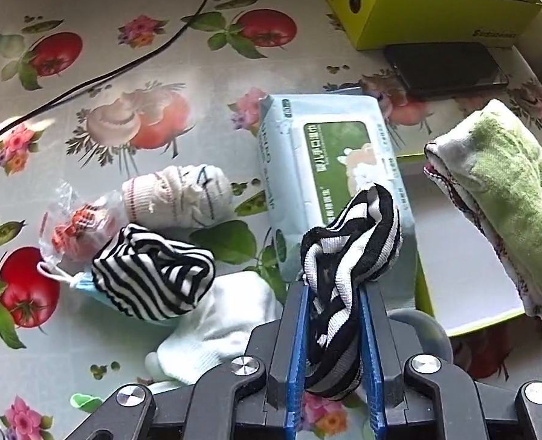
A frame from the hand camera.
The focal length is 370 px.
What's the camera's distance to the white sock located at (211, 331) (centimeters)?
22.9 centimeters
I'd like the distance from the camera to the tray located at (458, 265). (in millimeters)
299 millimeters
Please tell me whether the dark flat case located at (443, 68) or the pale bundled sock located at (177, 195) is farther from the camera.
the dark flat case
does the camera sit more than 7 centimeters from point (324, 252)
yes
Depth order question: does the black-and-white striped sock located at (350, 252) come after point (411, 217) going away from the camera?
no
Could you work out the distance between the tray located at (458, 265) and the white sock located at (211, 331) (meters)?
0.219 meters
